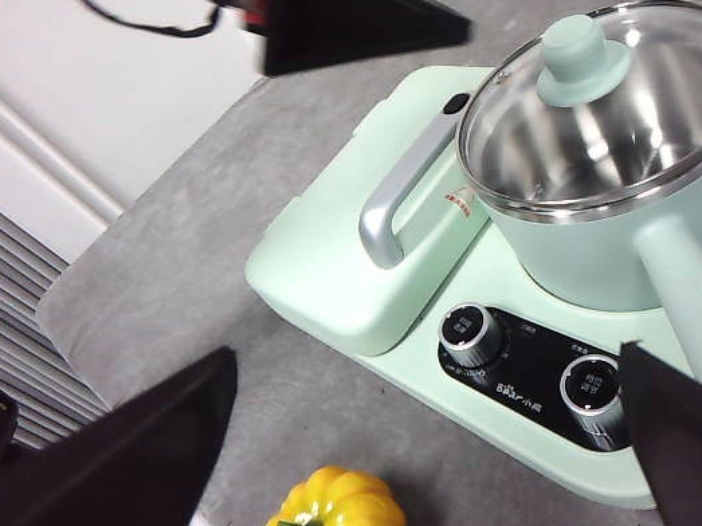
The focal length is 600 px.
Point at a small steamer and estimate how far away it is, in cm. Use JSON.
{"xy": [657, 222], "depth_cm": 27.4}
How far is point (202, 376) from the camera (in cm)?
10.7
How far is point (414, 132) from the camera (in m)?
0.484
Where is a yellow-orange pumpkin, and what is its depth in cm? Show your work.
Pixel: (333, 511)
Edge pixels: (282, 504), (397, 504)
Size in the image = 397 - 282 = 115 px
True size ~ 7.0 cm
Distance from the camera = focal length * true size / size in the image = 600 * 7.0 / 115 = 36.5 cm
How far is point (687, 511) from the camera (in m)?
0.096
